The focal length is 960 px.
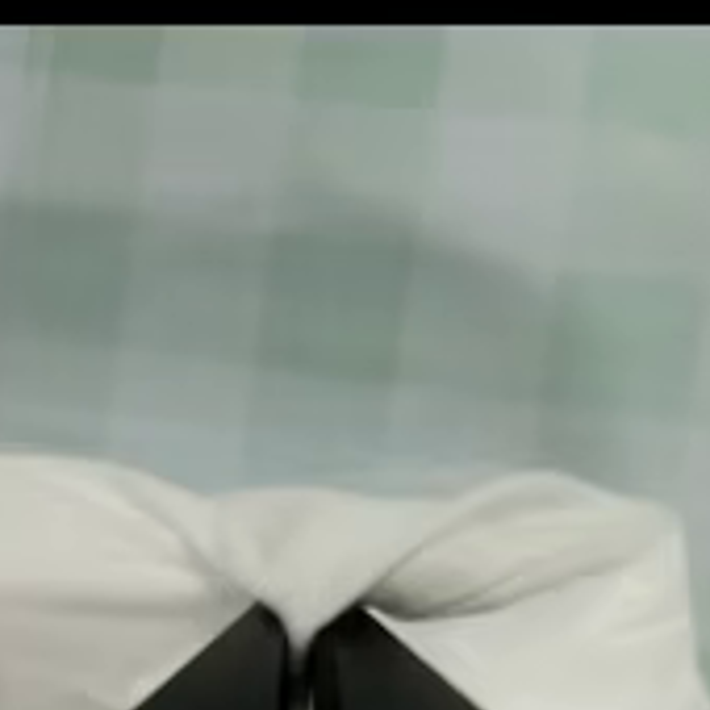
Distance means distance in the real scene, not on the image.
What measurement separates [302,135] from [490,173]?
53 millimetres

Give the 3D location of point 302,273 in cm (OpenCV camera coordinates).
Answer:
(-1.5, -2.3, 26.9)

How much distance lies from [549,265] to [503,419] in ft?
0.143

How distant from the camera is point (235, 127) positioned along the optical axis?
274 mm

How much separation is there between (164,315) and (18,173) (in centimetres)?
6.0

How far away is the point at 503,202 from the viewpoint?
0.268 meters

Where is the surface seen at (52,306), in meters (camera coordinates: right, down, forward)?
(-0.087, -0.014, 0.271)

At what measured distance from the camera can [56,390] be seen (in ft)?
0.883

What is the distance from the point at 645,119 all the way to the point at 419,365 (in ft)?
0.294

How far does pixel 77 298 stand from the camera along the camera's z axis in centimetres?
27.1

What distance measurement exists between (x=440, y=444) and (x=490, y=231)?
0.196 feet

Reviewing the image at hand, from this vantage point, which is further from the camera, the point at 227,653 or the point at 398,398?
the point at 398,398

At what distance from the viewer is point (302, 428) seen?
0.869 ft

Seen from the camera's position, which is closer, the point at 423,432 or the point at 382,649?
the point at 382,649

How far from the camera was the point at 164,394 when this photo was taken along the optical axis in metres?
0.267

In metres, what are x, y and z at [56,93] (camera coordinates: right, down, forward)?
(-0.086, -0.075, 0.278)

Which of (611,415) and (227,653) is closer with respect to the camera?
(227,653)

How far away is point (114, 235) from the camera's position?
272 mm

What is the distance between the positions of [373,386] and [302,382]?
0.065 ft

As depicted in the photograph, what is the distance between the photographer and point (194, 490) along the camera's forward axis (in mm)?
265

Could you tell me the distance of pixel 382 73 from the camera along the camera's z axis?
274 mm
